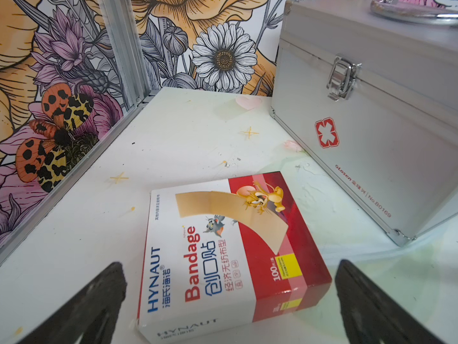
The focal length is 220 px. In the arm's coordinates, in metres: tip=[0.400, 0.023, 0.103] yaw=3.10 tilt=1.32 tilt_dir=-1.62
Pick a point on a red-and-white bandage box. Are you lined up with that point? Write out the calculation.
Red-and-white bandage box: pixel (231, 252)
Going straight down, the gripper lands at: (231, 328)
Offset right in the picture ≈ -0.001 m
Offset up in the picture ≈ 0.037 m
Picture right, in the arm's axes = (cos(yaw), sin(yaw)) = (cos(3.10), sin(3.10)) = (-0.999, 0.042)
Picture up, in the arm's axes = (-sin(yaw), cos(yaw)) = (-0.042, -0.999)
Move = offset right * picture right + offset up * picture up = -0.001 * (-0.999, 0.042) + 0.037 * (-0.042, -0.999) = (-0.001, -0.037) m
Goal = tip + move = (0.400, 0.023) + (-0.001, -0.037) = (0.399, -0.014) m
Length of the move = sqrt((-0.001)^2 + (-0.037)^2) = 0.037 m
Lined up (within 0.02 m)? 0.037 >= 0.02, so no
